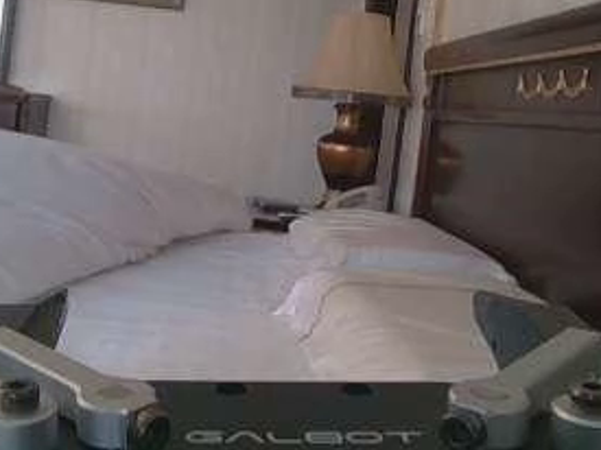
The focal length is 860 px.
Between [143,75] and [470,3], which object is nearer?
[470,3]

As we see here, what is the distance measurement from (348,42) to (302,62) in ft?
4.529

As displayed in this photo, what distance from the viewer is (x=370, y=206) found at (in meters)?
2.829

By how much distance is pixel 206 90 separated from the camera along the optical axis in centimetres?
434.4

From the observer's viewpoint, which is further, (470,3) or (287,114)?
(287,114)

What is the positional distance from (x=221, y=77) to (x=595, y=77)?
9.861 ft

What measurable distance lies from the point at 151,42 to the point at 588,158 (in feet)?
10.228

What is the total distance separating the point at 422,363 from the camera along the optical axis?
0.982 meters

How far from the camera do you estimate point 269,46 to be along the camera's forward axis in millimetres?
4344

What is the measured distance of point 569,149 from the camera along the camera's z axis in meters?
1.643

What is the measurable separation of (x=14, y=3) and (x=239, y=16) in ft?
3.781

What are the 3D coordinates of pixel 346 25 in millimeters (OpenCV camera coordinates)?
(163, -715, 3019)

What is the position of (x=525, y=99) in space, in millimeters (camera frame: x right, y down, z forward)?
(483, -274, 1867)

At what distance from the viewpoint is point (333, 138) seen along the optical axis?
3.109 m

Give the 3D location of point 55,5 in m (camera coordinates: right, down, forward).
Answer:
(-1.254, -1.121, 4.204)

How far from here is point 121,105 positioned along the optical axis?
4313 mm

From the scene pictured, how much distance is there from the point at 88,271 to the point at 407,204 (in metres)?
1.584

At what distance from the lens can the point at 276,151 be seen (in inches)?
174.18

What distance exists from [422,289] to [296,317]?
0.220 meters

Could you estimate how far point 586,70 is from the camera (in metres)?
1.566
